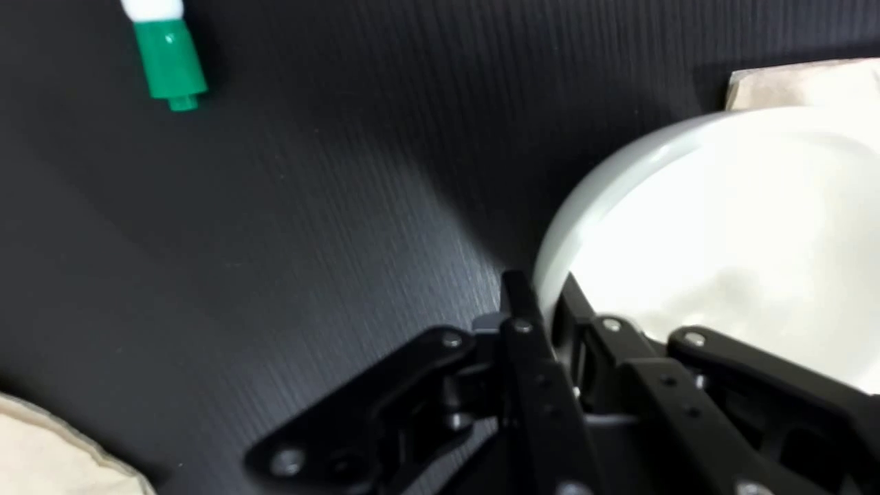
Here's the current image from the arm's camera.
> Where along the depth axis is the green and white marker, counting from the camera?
Approx. 15.9 centimeters
